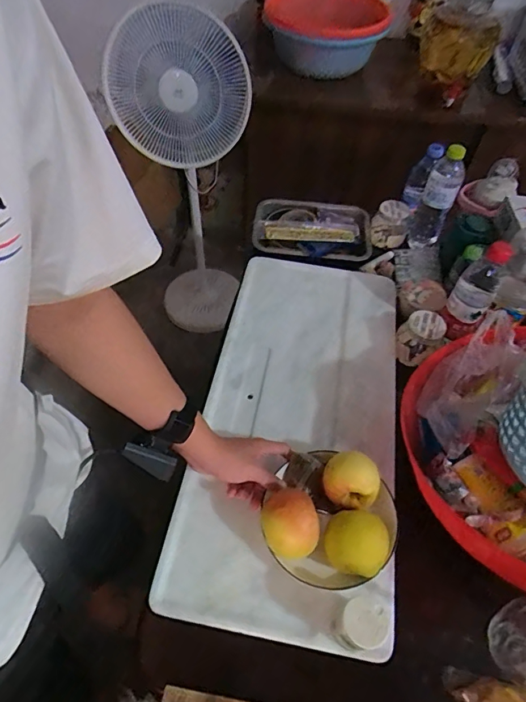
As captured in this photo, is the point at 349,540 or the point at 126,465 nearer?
the point at 349,540

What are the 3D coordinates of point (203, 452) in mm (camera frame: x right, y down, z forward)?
(-75, 127, 552)

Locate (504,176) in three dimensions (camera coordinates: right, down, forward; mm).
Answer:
(478, -344, 872)

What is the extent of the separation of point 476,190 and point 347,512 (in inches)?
27.26

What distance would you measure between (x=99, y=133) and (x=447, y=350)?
1.904 ft

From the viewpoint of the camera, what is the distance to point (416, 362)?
0.793 meters

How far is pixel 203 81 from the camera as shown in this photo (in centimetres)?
114.1

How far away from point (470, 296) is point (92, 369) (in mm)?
618

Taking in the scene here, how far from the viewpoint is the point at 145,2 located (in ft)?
3.600

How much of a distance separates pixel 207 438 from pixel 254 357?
241mm

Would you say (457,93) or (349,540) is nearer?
(349,540)

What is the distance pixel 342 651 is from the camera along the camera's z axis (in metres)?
0.513

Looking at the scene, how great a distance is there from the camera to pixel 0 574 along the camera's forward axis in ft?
1.302

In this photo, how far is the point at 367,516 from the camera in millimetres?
534

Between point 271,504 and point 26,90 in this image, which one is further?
point 271,504

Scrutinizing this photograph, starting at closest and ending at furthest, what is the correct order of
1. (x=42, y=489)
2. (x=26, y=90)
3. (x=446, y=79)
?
(x=26, y=90), (x=42, y=489), (x=446, y=79)

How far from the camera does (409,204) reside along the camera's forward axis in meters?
0.938

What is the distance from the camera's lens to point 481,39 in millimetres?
1047

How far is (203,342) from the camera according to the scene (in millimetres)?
1666

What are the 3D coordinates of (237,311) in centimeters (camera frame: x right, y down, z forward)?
(-4.6, -7.2, 81.0)

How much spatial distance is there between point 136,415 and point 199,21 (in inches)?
40.98

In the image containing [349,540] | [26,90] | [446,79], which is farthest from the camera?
[446,79]

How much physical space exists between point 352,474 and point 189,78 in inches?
42.74
